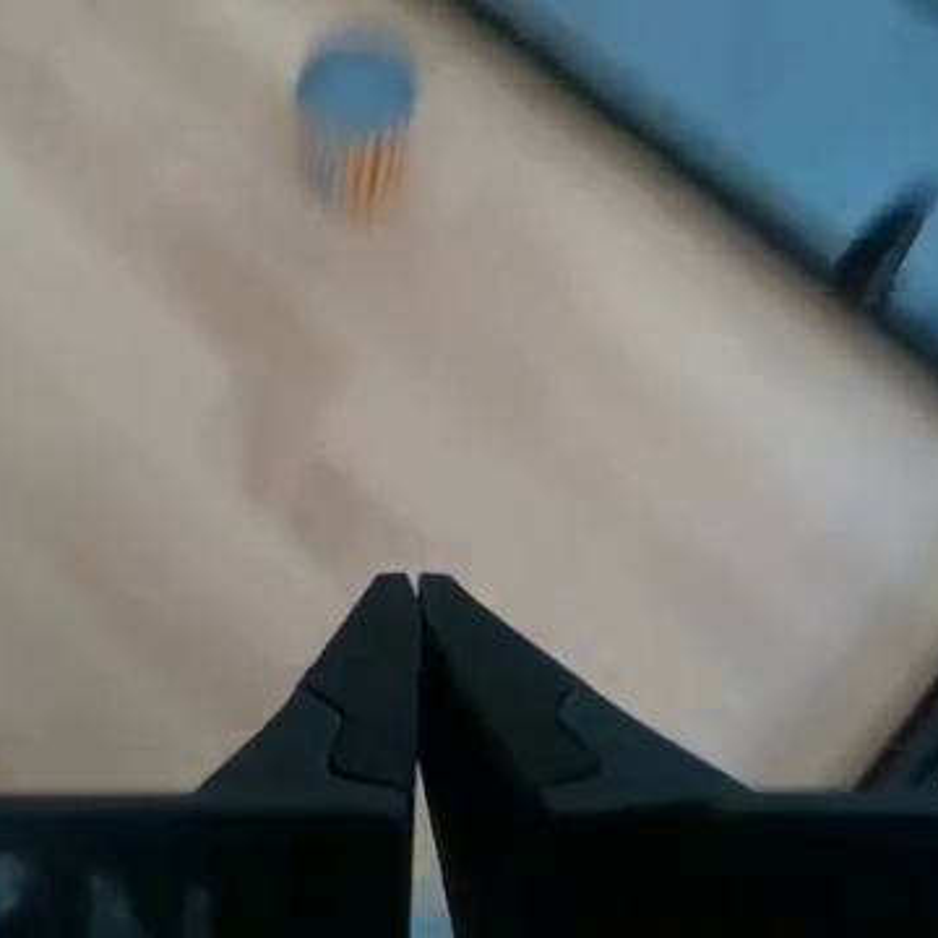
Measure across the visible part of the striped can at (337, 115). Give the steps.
Real size: about 5.9 cm
Edges: (296, 105), (407, 133)
Apparent size = sqrt((407 - 296)^2 + (133 - 105)^2) = 114 px
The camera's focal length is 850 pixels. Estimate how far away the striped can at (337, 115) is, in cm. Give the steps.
Depth = focal length * real size / apparent size = 850 * 5.9 / 114 = 44.0 cm
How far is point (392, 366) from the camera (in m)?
0.455
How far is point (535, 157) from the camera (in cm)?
48.4
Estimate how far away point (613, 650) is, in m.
0.419
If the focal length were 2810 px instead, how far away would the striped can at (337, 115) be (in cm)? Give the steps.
Depth = focal length * real size / apparent size = 2810 * 5.9 / 114 = 145.4 cm
